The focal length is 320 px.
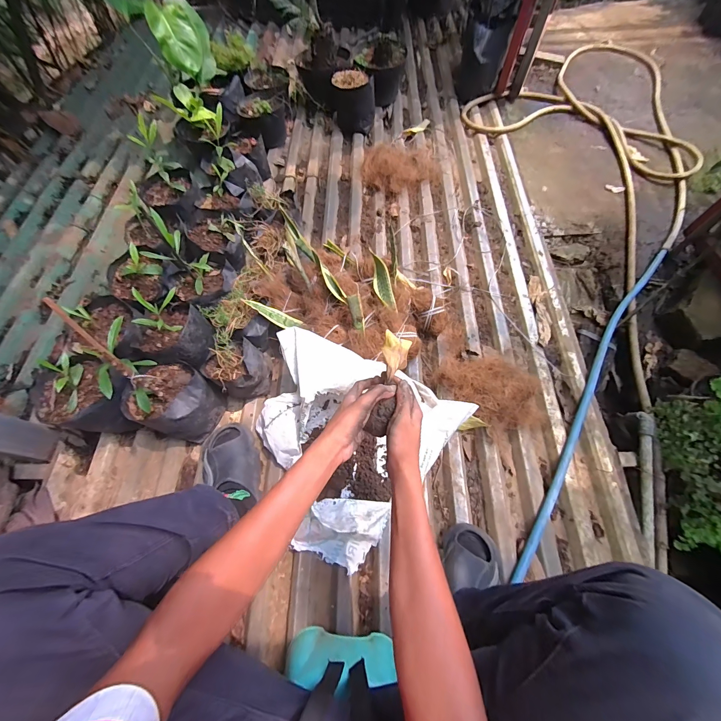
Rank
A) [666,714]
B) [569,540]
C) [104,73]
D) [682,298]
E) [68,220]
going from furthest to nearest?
[104,73], [68,220], [682,298], [569,540], [666,714]

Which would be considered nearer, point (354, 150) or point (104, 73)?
point (354, 150)

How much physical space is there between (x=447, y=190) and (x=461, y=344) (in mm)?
603

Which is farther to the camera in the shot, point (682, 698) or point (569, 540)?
point (569, 540)

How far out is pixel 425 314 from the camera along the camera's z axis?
0.816m

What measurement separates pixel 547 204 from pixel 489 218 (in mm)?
211

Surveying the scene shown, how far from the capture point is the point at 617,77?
1.416 metres

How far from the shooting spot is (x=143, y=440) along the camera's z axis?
2.458 ft

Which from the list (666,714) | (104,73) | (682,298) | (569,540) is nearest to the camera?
(666,714)

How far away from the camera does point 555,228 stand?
1.025 meters

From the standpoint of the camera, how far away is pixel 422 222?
1.043 metres

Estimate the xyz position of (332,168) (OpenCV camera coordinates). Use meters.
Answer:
(-0.100, -0.699, 1.154)

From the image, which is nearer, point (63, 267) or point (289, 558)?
point (289, 558)

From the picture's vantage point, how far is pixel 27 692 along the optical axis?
238 millimetres

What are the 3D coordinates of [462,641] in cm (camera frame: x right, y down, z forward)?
(10.8, 29.6, 33.4)

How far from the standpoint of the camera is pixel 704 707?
0.220 metres

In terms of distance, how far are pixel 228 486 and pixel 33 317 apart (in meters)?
0.727

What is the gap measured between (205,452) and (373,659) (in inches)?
19.46

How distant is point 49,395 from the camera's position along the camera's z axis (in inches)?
25.24

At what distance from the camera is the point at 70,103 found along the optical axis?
4.044 ft

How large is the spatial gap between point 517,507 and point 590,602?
17.71 inches

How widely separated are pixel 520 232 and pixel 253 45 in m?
1.562

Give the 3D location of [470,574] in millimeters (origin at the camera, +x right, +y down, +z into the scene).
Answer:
(203, 394, 585)
